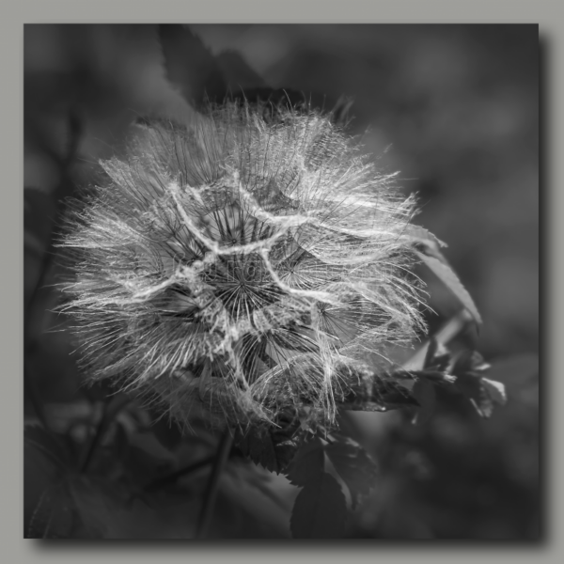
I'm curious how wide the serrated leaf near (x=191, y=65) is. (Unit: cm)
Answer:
1.3 centimeters
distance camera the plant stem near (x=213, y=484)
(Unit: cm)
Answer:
26.3 centimeters
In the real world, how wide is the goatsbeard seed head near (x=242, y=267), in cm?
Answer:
7.7 centimeters
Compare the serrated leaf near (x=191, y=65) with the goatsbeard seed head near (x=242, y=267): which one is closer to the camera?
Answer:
The goatsbeard seed head
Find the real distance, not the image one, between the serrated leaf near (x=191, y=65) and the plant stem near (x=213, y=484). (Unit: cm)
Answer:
10.7 centimeters
